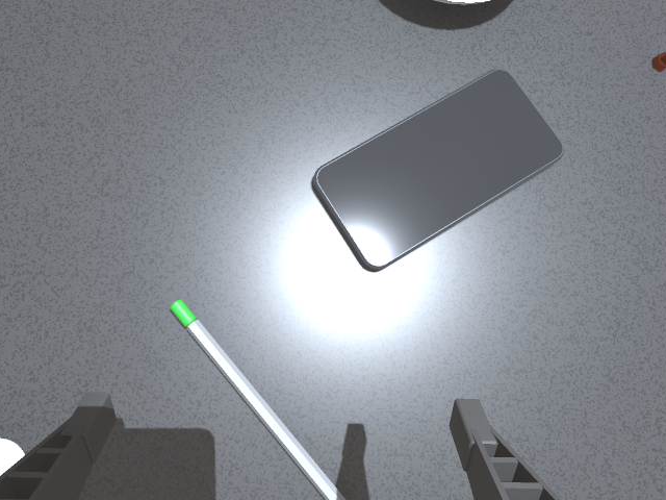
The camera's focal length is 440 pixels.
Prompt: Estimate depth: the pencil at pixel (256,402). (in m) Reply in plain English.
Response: Relative to the camera, the pencil at pixel (256,402) sits at a depth of 0.223 m.

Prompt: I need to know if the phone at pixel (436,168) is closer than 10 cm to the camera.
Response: no

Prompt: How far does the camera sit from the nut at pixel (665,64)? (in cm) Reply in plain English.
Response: In camera coordinates, the nut at pixel (665,64) has a depth of 29.8 cm.

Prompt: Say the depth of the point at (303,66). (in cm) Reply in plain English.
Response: From the lens, the point at (303,66) is about 27.1 cm away.

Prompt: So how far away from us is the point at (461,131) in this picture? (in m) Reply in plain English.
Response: From where the picture was taken, the point at (461,131) is about 0.265 m away.

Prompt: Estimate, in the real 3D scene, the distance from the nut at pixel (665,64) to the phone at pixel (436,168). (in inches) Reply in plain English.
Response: Between the nut at pixel (665,64) and the phone at pixel (436,168), the distance is 6.8 in.

